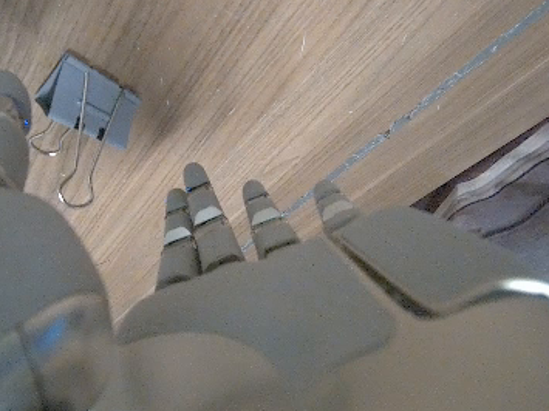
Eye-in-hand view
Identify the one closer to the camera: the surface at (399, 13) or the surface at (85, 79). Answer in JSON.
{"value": "surface at (85, 79)"}

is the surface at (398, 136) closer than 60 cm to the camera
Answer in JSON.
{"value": true}

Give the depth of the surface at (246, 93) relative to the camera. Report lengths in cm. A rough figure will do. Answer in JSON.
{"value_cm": 24}

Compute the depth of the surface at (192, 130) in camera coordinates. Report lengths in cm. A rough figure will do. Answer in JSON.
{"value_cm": 25}

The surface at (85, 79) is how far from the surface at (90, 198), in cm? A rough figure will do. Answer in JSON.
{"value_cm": 12}

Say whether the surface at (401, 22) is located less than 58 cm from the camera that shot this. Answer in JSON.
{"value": true}

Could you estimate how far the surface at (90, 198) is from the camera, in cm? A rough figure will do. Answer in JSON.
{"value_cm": 25}

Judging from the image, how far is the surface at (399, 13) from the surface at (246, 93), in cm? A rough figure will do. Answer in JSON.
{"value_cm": 11}

